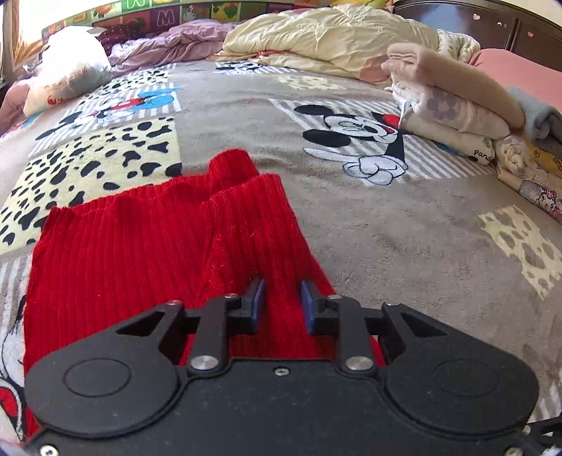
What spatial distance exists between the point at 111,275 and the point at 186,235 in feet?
0.215

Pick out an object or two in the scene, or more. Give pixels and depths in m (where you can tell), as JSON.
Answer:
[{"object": "cream quilt", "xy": [326, 41], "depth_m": 0.654}, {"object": "red sweater", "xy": [141, 252], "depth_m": 0.172}, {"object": "white bag", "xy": [66, 77]}, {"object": "cartoon-print bed blanket", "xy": [369, 224], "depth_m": 0.227}]

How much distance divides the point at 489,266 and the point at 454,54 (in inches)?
37.76

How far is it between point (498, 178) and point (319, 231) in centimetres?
36.6

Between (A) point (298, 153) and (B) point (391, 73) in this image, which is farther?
(B) point (391, 73)

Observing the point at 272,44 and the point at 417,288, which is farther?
the point at 272,44

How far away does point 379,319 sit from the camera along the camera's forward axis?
8.7 cm

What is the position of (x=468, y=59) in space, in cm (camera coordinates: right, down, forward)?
(72.0, -64.6, 65.7)

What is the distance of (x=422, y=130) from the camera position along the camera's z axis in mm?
380

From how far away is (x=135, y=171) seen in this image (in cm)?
26.1

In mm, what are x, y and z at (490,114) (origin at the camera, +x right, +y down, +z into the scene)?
(345, -186, 302)

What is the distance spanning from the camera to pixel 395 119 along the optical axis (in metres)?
0.439

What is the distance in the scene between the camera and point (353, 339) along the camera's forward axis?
71 mm

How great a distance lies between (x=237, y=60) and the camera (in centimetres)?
84.9

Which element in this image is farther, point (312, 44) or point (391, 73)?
point (312, 44)

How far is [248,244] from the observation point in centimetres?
16.1

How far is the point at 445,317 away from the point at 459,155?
1.122 feet

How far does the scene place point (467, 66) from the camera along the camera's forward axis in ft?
0.885
